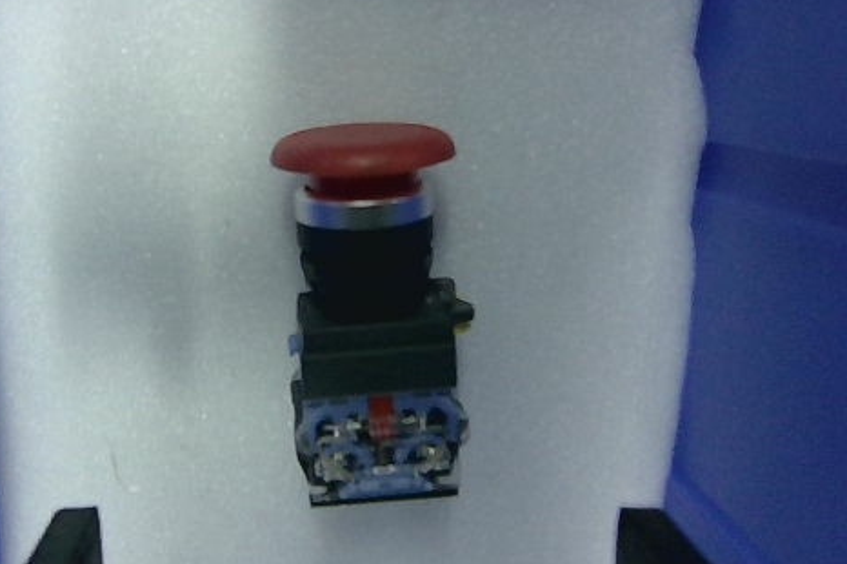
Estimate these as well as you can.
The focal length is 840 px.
Operator: Find the gripper-frame vertical offset from the pointing axis to the red button at pixel (x=351, y=162). Give it in centimetres. Round it.
Robot: up by 7
Operator: Find the gripper-frame vertical offset from the pointing axis to the white foam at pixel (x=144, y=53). Give it in centimetres. Round it.
Robot: up by 9
Operator: How far ahead along the tool axis is the white foam from the TCP? Give it in centimetres. Round it. Number only.
Robot: 4
Operator: Should the TCP slide left or right to align with the white foam?
Robot: left
Operator: Distance the end effector must still advance to draw even with the red button at pixel (x=351, y=162)? Give it in centimetres. Round it. Number only.
Robot: 1
